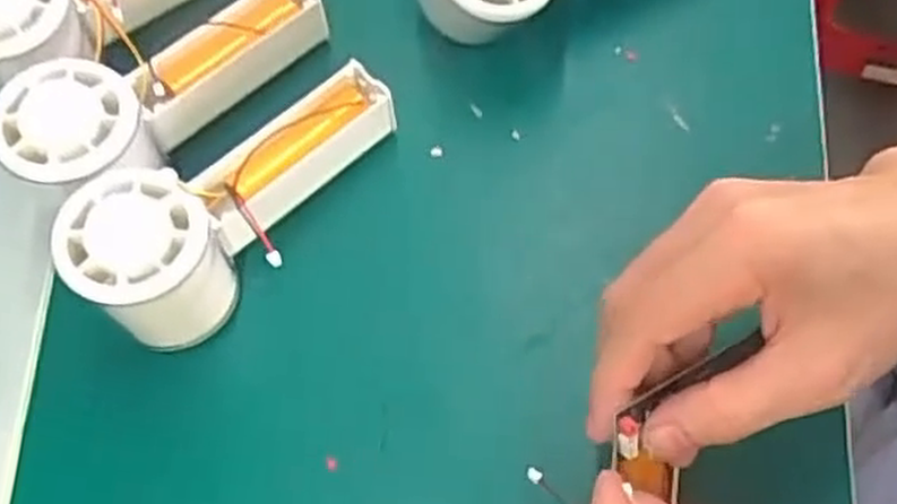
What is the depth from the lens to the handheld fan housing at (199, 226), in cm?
37.6
